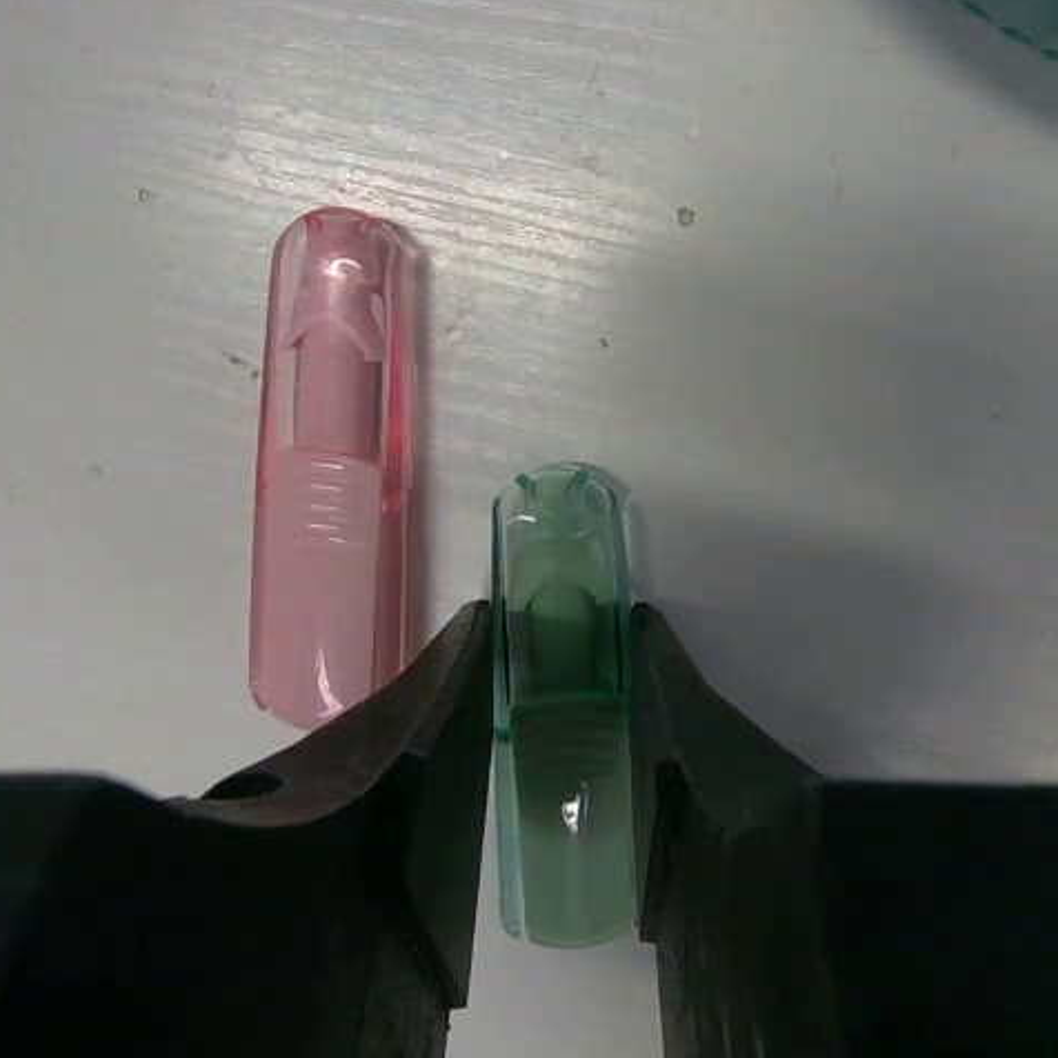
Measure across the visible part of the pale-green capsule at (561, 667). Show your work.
Actual size ≈ 7.7 cm
Edge pixels: (553, 466), (573, 945)
Size in the image = √((573 - 553)² + (945 - 466)²) = 479 px
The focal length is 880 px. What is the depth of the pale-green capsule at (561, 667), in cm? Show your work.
Distance from the camera = focal length × actual size / size in the image = 880 × 7.7 / 479 = 14.1 cm
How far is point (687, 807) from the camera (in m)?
0.067
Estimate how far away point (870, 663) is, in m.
0.148
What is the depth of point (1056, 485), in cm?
13.7
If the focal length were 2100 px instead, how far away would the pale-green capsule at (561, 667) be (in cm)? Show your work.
Distance from the camera = focal length × actual size / size in the image = 2100 × 7.7 / 479 = 33.8 cm
